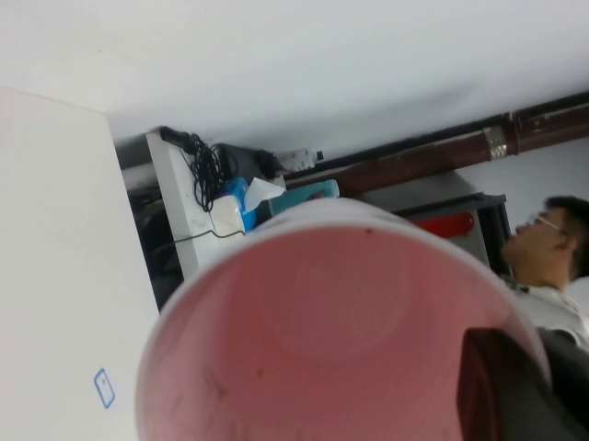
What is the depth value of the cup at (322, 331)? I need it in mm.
It's about 158 mm away.
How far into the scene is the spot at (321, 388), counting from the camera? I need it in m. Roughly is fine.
It's 0.15 m away.
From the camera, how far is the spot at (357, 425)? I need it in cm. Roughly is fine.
That's 15 cm.
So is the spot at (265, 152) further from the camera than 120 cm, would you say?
Yep.
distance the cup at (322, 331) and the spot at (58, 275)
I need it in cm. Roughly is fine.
About 49 cm apart.
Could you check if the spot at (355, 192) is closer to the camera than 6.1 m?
Yep.
